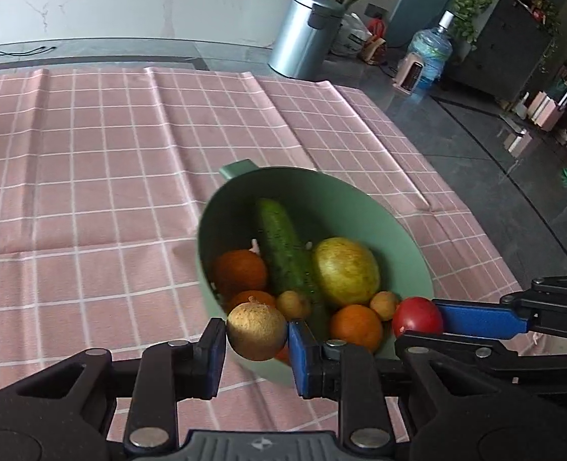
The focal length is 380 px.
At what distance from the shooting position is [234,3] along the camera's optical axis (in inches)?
61.71

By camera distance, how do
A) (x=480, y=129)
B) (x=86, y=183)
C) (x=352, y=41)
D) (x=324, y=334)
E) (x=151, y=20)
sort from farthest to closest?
(x=480, y=129) > (x=352, y=41) > (x=151, y=20) > (x=86, y=183) > (x=324, y=334)

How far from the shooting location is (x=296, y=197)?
35.1 centimetres

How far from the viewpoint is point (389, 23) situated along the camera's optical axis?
89.91 inches

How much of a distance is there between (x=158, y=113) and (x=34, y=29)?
1358 millimetres

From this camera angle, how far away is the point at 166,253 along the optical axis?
1.062 feet

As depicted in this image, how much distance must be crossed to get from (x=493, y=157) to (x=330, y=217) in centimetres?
218.6

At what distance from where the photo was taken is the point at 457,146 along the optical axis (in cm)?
191.2

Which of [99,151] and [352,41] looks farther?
[352,41]

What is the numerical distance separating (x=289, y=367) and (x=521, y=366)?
5.23 inches

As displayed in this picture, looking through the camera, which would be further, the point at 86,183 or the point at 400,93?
the point at 400,93

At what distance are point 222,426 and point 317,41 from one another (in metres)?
1.63

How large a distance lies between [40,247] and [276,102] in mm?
428

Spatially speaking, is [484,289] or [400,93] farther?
[400,93]

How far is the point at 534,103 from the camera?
10.742 ft

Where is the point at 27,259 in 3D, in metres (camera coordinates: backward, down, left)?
(-0.268, 0.024, 0.218)

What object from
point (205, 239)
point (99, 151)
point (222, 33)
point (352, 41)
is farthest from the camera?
point (352, 41)

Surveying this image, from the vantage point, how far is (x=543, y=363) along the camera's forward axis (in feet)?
0.36

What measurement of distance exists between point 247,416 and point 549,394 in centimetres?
21.6

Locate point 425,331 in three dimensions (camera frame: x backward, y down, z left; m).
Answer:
(-0.164, 0.047, -0.067)

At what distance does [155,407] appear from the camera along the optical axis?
2.70 inches

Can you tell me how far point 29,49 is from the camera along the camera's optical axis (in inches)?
46.82

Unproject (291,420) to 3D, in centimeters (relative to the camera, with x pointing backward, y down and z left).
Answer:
(-26.7, 14.8, -0.7)
